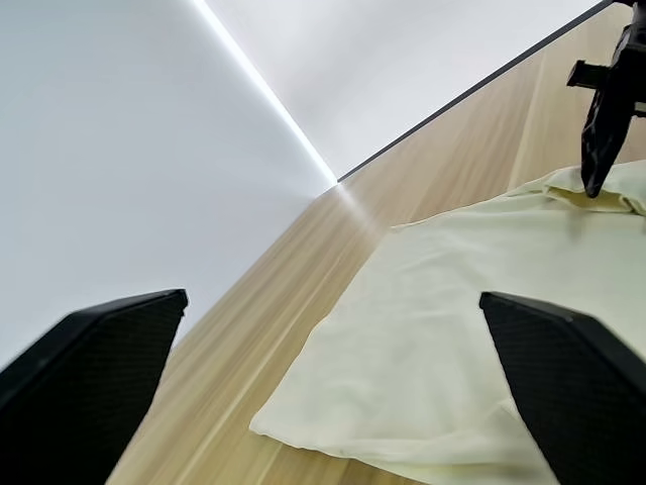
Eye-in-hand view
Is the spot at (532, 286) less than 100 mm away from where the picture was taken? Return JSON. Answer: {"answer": false}
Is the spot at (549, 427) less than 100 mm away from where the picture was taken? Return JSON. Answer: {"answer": true}
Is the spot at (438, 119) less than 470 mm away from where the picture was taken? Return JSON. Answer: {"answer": false}
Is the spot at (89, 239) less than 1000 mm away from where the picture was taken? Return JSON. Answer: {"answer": true}
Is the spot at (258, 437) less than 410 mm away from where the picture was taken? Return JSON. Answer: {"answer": true}
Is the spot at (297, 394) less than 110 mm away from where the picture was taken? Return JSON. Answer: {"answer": false}
